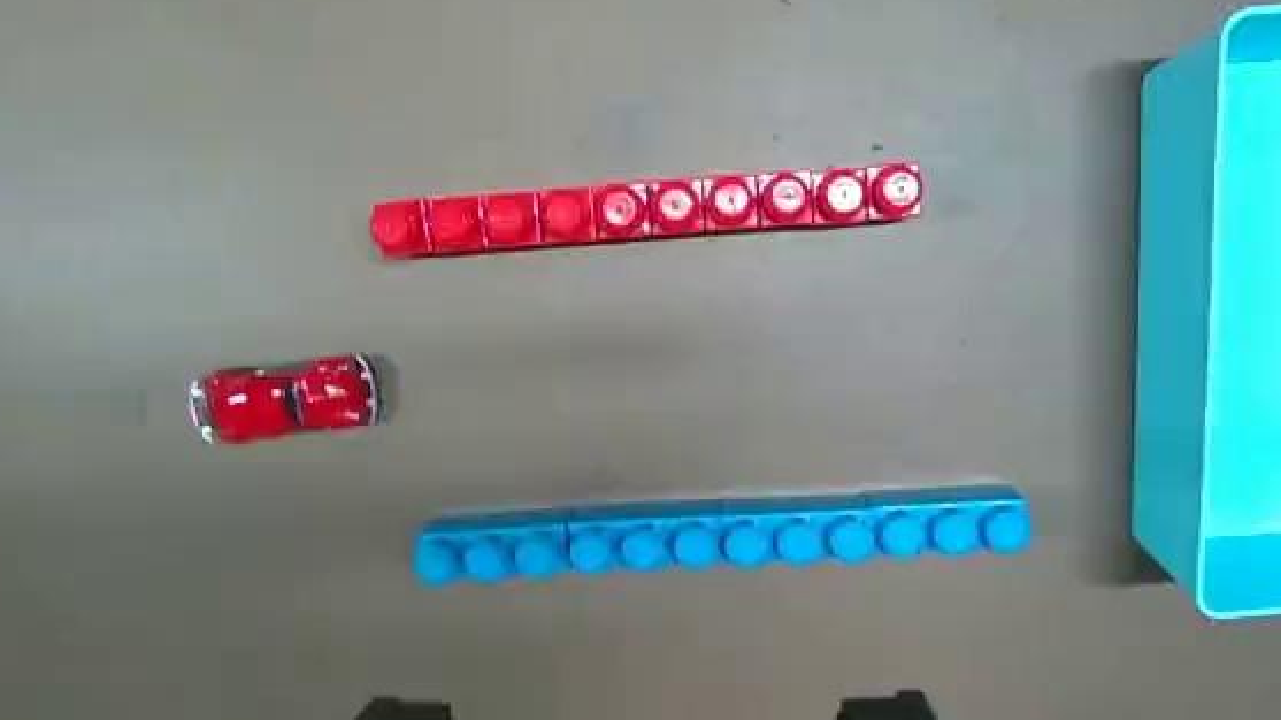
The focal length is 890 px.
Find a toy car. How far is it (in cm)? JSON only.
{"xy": [235, 403], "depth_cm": 53.3}
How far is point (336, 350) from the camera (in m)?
0.562
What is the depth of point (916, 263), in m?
0.550
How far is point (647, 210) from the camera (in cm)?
49.8
